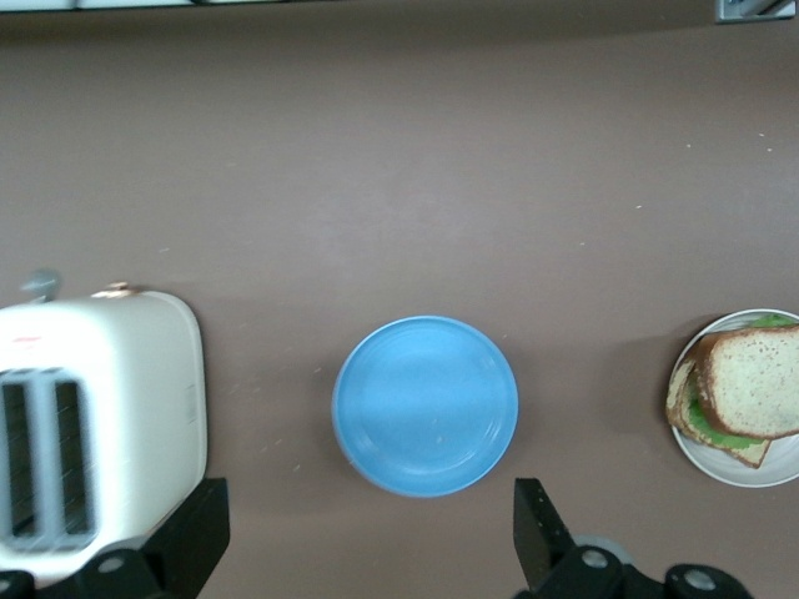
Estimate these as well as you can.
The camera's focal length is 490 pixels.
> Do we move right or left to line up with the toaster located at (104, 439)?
left
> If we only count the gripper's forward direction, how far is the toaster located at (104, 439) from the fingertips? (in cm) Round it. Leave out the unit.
21
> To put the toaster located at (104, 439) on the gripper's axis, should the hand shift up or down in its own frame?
down
